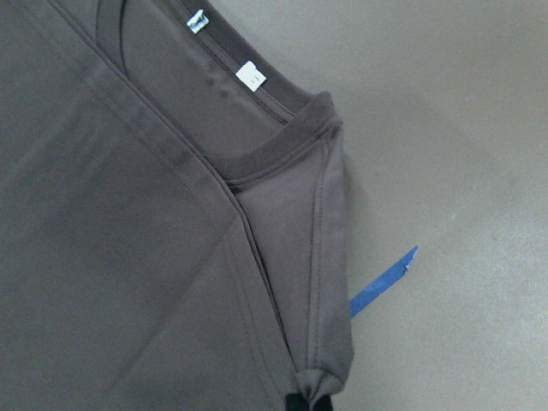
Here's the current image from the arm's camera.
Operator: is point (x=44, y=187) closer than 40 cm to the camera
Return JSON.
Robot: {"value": true}
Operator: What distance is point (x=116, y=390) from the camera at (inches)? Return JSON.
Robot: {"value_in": 11.0}
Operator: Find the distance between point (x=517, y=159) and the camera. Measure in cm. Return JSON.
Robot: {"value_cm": 26.1}
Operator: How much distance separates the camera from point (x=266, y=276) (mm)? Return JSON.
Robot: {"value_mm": 242}
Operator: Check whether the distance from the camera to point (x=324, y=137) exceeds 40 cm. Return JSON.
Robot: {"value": false}
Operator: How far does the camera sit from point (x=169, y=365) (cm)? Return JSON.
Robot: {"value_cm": 27.3}
